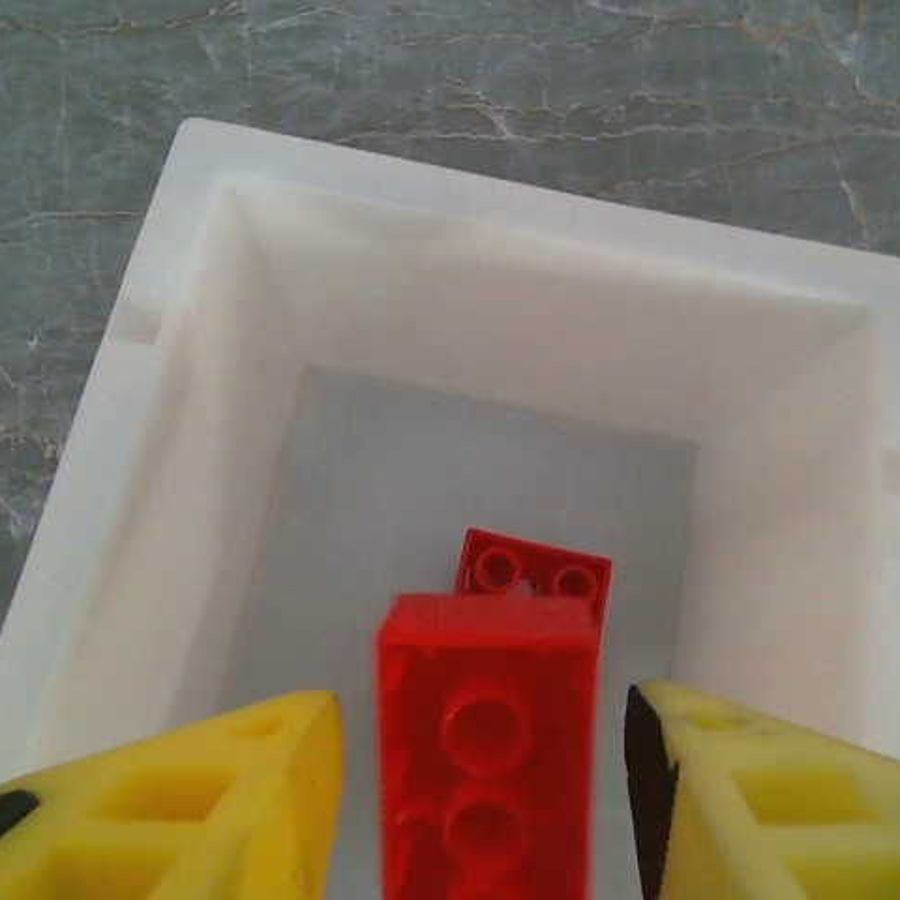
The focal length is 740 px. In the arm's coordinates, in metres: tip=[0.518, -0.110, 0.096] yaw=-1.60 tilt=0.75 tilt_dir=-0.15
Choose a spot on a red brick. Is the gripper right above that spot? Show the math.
Red brick: at (484, 797)
Where the gripper would land: (476, 724)
Error right in the image ≈ 0.001 m
Error up in the image ≈ -0.008 m
Image right, in the arm's axes = (cos(yaw), sin(yaw)) = (cos(-1.60), sin(-1.60)) = (-0.029, -1.000)
Image up, in the arm's axes = (-sin(yaw), cos(yaw)) = (1.000, -0.029)
Move = error right × image right + error up × image up = 0.001 × (-0.029, -1.000) + (-0.008) × (1.000, -0.029) = (-0.008, -0.001) m
Target = tip + move = (0.518, -0.110) + (-0.008, -0.001) = (0.510, -0.111) m
Length of the move = √((-0.008)² + (-0.001)²) = 0.008 m
Lined up (within 0.02 m)? 0.008 < 0.02, so yes
